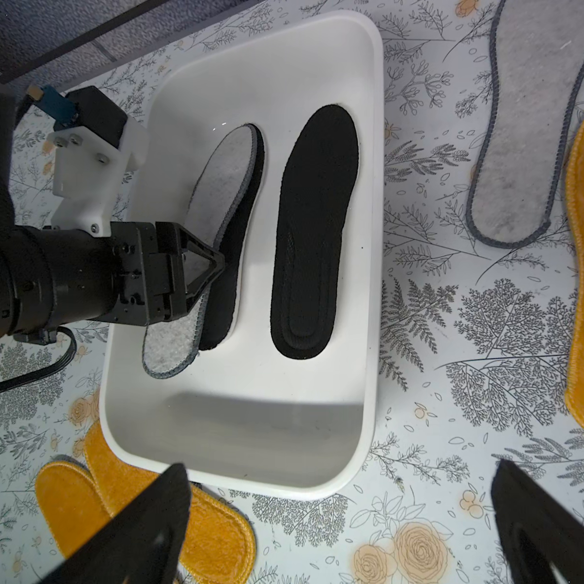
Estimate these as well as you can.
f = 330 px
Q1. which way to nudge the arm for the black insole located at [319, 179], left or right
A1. Left, no doubt.

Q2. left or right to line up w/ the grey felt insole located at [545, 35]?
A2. That's right.

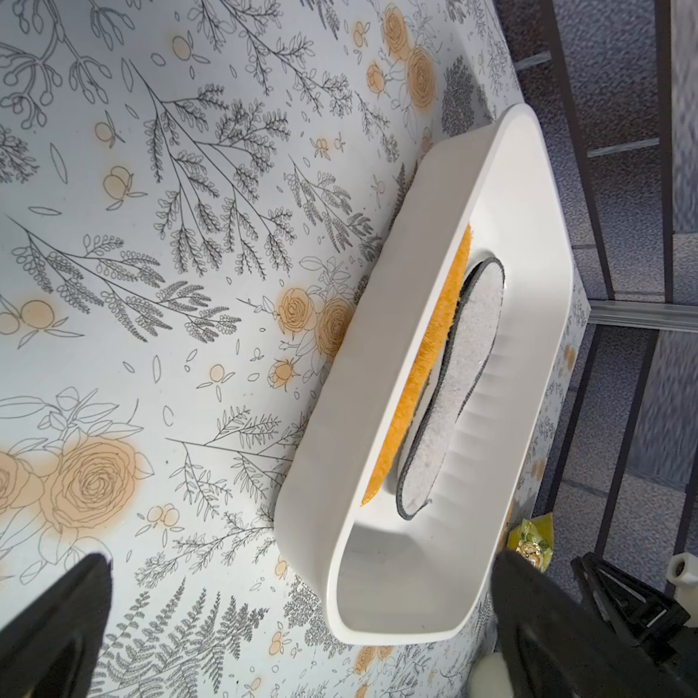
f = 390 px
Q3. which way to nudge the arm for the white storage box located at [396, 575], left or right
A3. Right, no doubt.

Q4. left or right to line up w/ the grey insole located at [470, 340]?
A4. That's right.

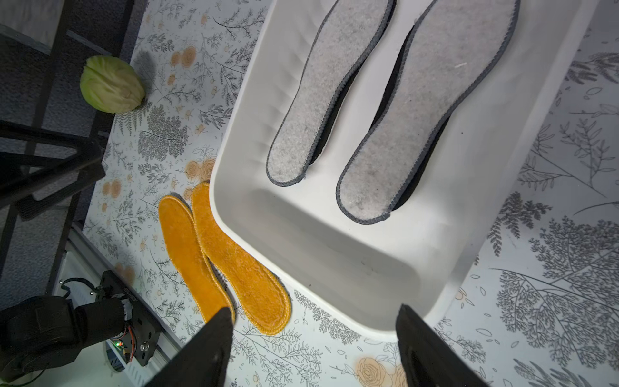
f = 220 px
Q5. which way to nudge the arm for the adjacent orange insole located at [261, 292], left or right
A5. Left, no doubt.

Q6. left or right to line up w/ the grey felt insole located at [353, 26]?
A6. That's right.

